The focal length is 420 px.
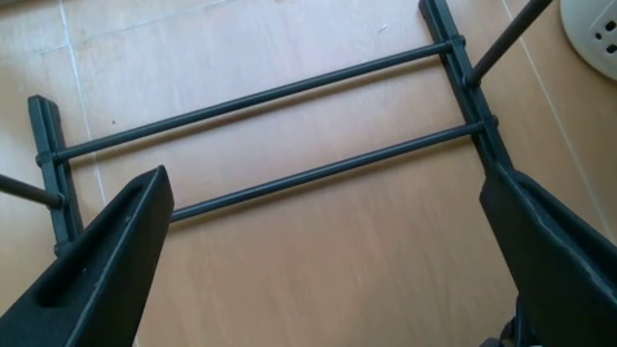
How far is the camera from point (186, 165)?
28.69 inches

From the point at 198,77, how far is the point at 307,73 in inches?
7.69

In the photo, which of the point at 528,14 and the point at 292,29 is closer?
the point at 528,14

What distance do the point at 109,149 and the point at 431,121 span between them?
1.867ft

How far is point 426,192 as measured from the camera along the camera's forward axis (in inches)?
29.03

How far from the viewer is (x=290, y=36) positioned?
2.597 feet

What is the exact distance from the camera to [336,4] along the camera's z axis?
0.81 metres

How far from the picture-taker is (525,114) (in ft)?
2.56

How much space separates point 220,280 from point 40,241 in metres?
0.31

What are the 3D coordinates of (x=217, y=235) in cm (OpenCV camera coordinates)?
(-15.2, 10.4, 70.4)

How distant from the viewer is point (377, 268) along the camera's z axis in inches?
27.68

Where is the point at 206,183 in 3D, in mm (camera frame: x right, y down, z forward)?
(-175, 17, 723)

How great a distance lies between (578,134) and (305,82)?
503 mm

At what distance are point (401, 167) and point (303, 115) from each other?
19.6 centimetres

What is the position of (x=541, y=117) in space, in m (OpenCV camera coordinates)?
(0.424, -0.102, 0.779)

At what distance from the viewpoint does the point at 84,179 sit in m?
0.71

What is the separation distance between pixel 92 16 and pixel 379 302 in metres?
0.73

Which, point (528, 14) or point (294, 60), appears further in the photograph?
point (294, 60)

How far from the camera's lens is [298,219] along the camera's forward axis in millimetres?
717

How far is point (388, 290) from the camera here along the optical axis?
695mm
